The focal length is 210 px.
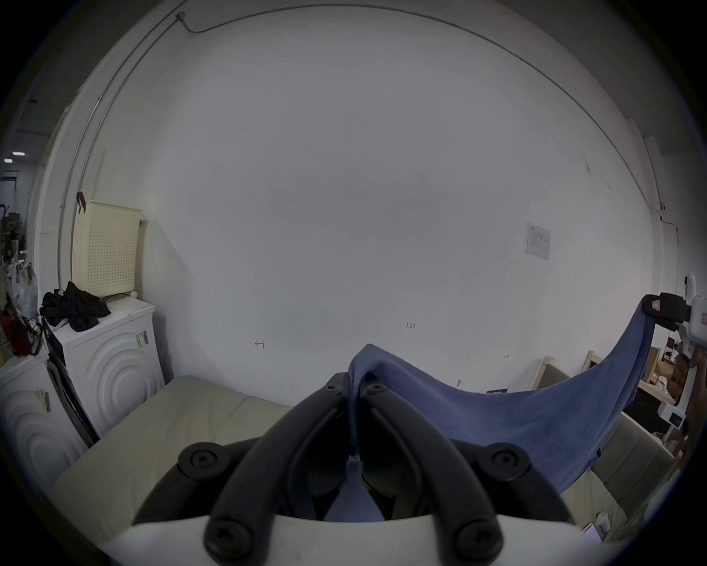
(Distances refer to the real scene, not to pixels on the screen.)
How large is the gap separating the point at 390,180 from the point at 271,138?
0.544 meters

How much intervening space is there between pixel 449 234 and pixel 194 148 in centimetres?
128.2

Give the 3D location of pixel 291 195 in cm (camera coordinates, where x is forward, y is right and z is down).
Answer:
(75.3, -24.5, -34.7)

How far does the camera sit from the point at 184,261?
0.773 meters

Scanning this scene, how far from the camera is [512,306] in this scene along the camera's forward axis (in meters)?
0.847

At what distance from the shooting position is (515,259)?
81.6 centimetres

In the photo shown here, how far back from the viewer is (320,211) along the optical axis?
0.766m

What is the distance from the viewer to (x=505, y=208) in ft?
2.566

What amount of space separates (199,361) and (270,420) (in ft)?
1.629

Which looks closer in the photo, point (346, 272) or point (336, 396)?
point (336, 396)

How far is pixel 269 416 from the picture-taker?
730 millimetres

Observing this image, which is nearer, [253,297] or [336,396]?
[336,396]

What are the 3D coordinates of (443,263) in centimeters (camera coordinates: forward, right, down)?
(80.5, 36.7, -8.4)

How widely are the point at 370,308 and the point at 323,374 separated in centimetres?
35.6

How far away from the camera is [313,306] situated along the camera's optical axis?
0.813 metres

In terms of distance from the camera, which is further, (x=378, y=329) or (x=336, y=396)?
(x=378, y=329)

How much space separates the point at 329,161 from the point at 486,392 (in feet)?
4.535

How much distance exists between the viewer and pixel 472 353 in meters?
0.869

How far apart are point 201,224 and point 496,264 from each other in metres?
1.351

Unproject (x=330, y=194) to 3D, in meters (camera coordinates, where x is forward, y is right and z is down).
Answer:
(0.758, -0.092, -0.343)

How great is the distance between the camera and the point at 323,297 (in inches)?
31.87
